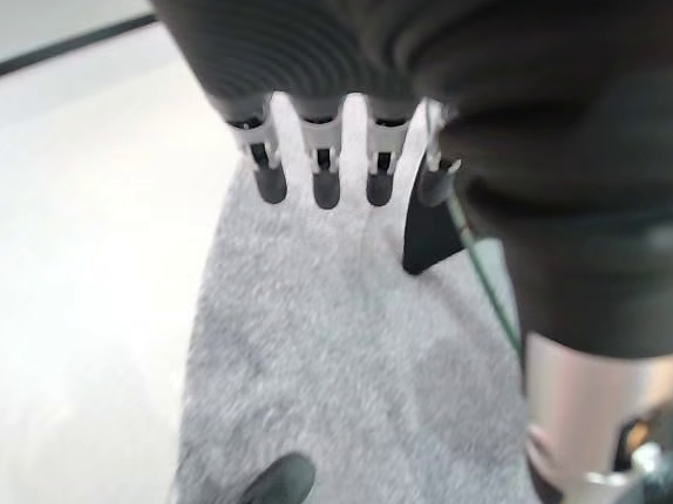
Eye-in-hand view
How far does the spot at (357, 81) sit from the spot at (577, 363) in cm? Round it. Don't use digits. six centimetres
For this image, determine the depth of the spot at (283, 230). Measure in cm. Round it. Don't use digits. seventy-six centimetres
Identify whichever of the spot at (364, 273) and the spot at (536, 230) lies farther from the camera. the spot at (364, 273)
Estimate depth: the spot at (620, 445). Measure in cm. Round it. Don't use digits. six centimetres
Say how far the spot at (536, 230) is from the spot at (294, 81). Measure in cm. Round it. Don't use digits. five centimetres
